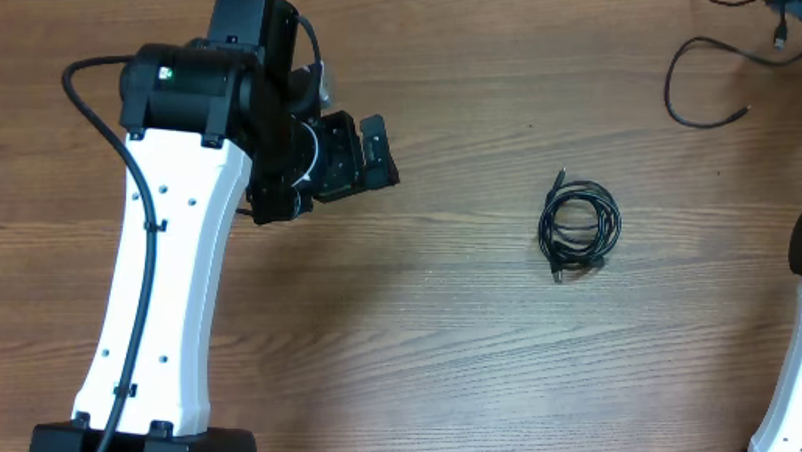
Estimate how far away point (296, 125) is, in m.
0.559
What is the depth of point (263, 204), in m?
0.613
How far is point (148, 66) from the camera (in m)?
0.437
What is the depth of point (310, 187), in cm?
59.8
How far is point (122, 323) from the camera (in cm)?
40.6
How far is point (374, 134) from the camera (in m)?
0.617
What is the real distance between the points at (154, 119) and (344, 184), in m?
0.189
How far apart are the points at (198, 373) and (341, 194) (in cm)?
22.2
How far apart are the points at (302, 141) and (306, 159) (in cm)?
1.6
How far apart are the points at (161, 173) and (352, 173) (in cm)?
18.9
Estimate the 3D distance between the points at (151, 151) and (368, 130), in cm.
22.8
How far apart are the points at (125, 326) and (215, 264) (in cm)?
6.5
